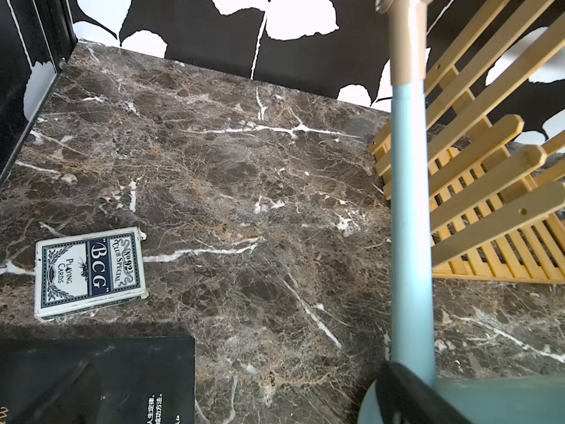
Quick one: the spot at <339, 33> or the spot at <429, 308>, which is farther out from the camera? the spot at <339, 33>
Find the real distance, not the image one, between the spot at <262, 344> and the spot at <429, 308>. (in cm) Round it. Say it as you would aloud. fifteen centimetres
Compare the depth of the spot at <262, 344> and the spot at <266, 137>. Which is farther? the spot at <266, 137>
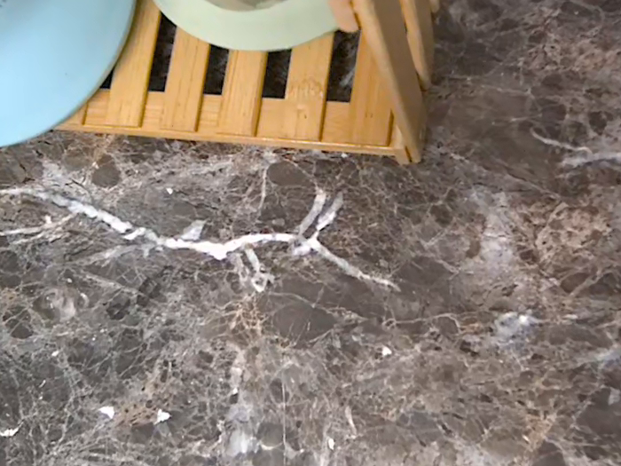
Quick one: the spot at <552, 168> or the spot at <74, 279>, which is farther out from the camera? the spot at <74, 279>
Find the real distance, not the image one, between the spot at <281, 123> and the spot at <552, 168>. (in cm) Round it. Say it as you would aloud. twelve centimetres
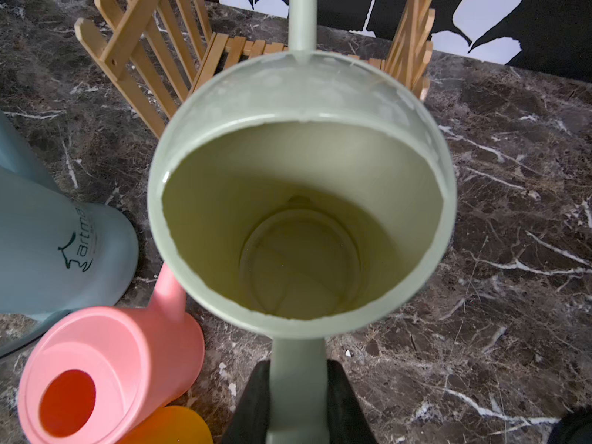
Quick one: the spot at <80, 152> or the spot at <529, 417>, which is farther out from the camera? the spot at <80, 152>
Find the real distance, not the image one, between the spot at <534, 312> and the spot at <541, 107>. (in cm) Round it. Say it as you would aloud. thirty centimetres
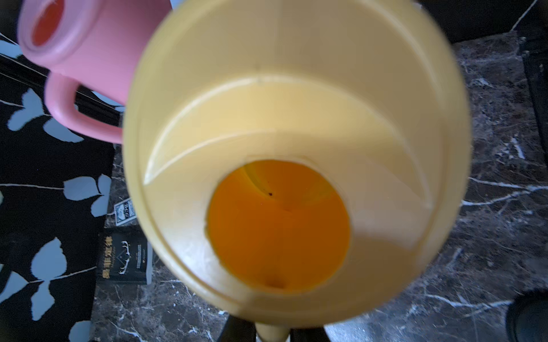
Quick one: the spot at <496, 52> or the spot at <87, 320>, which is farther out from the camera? the spot at <87, 320>
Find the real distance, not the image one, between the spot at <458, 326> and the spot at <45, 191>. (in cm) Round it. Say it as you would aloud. one hundred two centimetres
